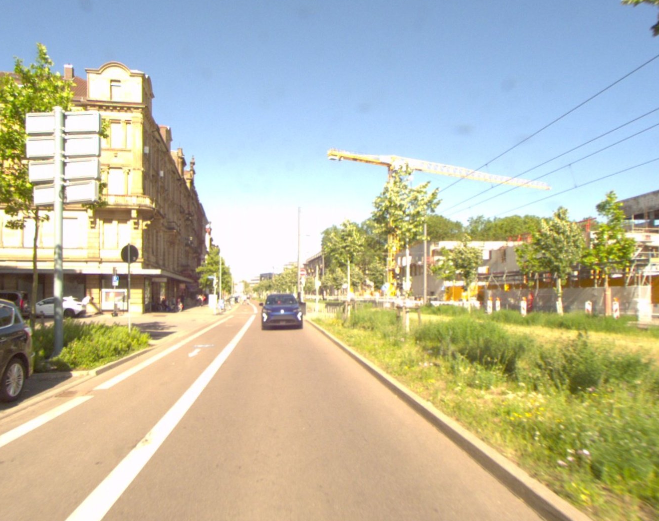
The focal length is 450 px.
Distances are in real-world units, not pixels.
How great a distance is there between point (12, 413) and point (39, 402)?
0.77 m

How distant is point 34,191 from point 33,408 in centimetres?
785

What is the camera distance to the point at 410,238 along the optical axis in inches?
530

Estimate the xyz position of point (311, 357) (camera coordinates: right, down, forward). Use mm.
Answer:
(-542, 2534, 11713)

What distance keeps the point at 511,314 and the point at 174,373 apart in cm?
2016

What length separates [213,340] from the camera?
1608cm

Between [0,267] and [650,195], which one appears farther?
[650,195]

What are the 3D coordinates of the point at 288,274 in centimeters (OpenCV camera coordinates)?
(-639, 208, 6602)

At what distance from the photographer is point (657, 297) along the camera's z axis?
111 ft

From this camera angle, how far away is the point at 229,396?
7269 mm

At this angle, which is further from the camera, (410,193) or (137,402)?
(410,193)

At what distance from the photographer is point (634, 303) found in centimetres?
3227

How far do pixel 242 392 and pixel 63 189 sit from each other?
260 inches

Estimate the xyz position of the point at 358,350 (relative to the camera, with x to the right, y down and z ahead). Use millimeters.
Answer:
(687, 2397, 12045)

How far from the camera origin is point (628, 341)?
1643 centimetres

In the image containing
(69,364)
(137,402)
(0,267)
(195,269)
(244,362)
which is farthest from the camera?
(195,269)

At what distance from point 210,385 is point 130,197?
29.9 metres

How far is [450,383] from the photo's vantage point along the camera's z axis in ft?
26.4

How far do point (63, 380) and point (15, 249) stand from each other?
31.4m

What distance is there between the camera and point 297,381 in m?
8.49

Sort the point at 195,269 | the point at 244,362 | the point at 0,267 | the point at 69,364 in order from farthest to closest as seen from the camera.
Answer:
the point at 195,269
the point at 0,267
the point at 244,362
the point at 69,364

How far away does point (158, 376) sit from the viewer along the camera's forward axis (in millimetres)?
9180

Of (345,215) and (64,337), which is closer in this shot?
(64,337)
